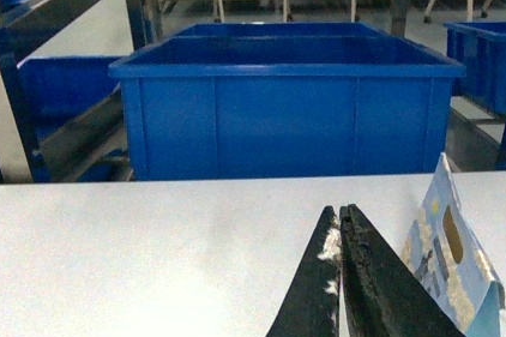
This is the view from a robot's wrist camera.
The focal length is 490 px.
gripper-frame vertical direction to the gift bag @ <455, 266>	Down.
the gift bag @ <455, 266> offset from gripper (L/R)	Right 9.5 cm.
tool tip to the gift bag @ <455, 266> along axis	14.2 cm.
